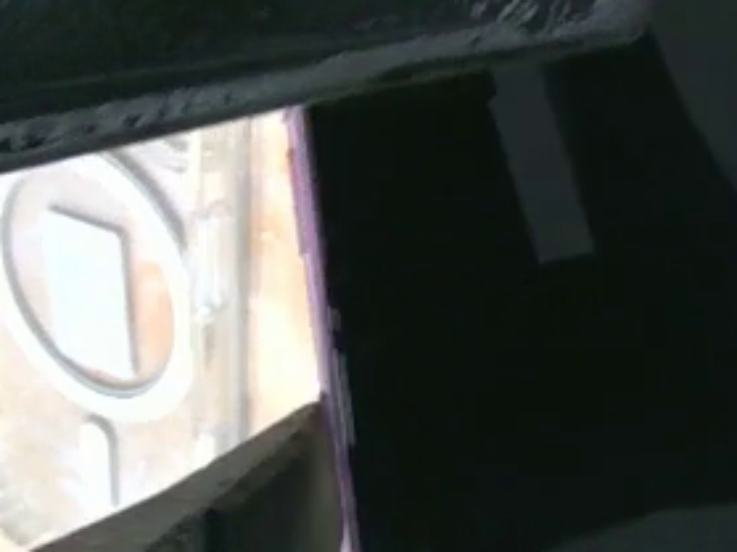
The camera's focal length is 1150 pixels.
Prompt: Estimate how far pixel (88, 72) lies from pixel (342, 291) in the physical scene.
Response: About 0.040 m, straight-line.

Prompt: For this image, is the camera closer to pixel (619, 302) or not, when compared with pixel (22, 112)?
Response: Nope.

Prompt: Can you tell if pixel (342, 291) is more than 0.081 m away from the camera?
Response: Yep.

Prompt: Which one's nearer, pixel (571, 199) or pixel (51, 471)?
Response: I'd say pixel (571, 199).

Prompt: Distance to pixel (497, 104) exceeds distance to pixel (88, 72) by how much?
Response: Roughly 0.021 m farther from the camera.

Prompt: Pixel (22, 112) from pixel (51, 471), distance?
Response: Straight line: 0.175 m.

